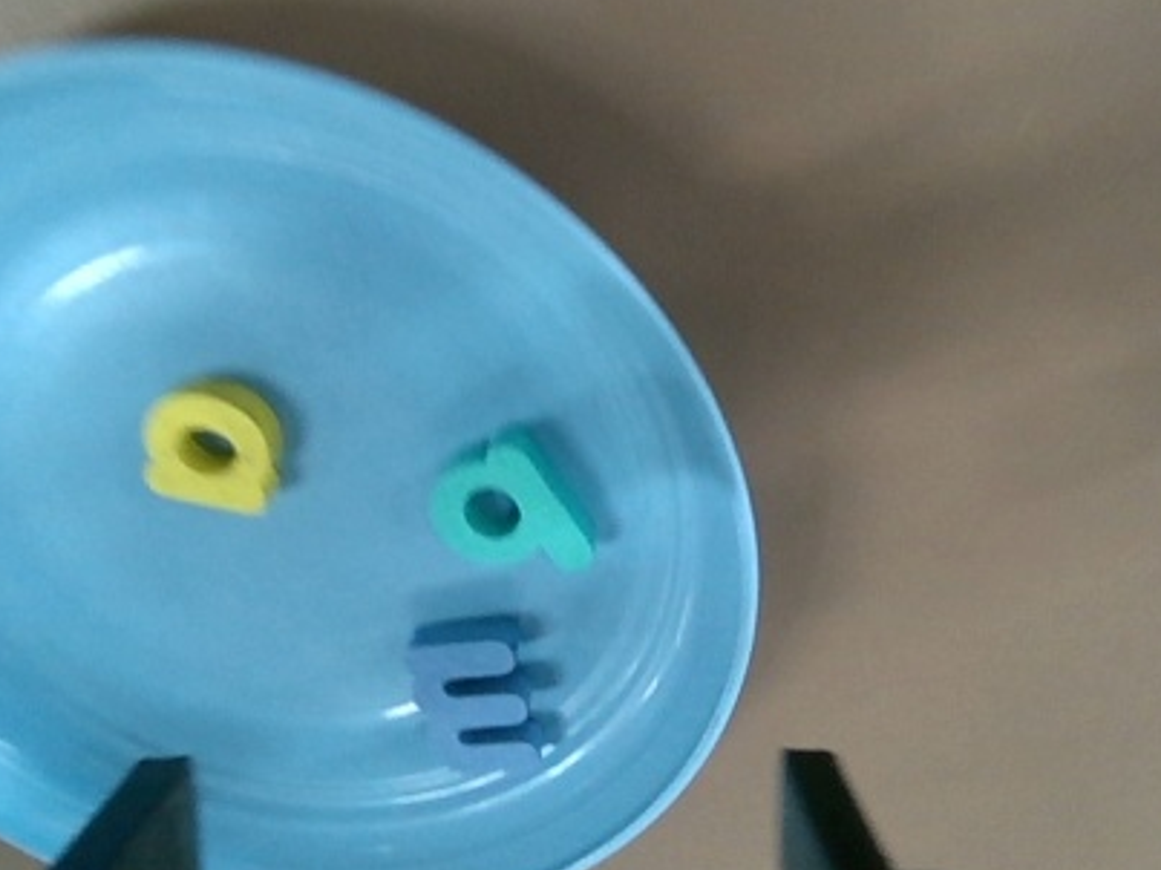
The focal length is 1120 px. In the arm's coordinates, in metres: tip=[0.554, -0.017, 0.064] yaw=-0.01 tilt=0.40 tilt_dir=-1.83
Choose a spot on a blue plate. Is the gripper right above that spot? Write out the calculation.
Blue plate: pixel (44, 237)
Spot straight below the gripper: (539, 544)
Error right in the image ≈ -0.089 m
Error up in the image ≈ 0.060 m
Image right, in the arm's axes = (cos(yaw), sin(yaw)) = (cos(-0.01), sin(-0.01)) = (1.000, -0.010)
Image up, in the arm's axes = (-sin(yaw), cos(yaw)) = (0.010, 1.000)
Move = error right * image right + error up * image up = -0.089 * (1.000, -0.010) + 0.060 * (0.010, 1.000) = (-0.088, 0.061) m
Goal = tip + move = (0.554, -0.017) + (-0.088, 0.061) = (0.466, 0.044) m
Distance to move = sqrt((-0.088)^2 + 0.061^2) = 0.107 m
Lined up (within 0.02 m)? 0.107 >= 0.02, so no
